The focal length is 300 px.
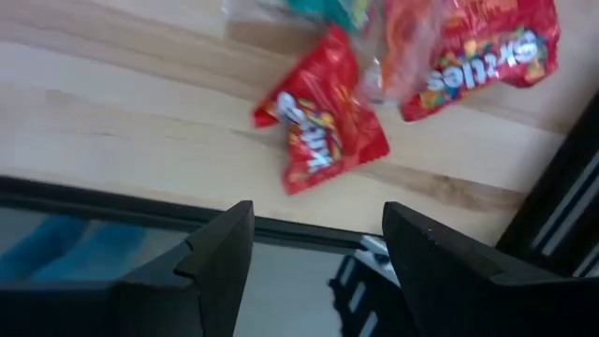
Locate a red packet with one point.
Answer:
[323, 111]

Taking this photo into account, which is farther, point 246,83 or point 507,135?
point 507,135

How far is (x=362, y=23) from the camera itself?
14.2cm

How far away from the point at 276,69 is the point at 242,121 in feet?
0.107

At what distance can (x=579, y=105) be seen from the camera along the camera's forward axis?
0.184 meters

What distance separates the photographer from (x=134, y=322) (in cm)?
3.7

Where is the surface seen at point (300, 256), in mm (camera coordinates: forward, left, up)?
(210, -2, -62)

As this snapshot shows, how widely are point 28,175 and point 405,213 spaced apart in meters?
0.193

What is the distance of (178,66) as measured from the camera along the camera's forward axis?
0.486 feet

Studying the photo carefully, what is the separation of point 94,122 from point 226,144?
0.221 feet

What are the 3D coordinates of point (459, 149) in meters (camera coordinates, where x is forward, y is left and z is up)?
(0.188, -0.100, 0.011)

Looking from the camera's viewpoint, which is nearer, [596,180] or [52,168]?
[52,168]

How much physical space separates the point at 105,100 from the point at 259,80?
7.8 centimetres

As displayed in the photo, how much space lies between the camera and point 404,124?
0.176m

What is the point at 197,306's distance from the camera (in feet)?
0.185

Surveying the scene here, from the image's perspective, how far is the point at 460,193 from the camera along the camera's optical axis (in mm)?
203

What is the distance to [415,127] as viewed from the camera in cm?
17.8

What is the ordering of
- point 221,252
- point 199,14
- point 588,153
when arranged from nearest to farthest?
point 221,252 → point 199,14 → point 588,153
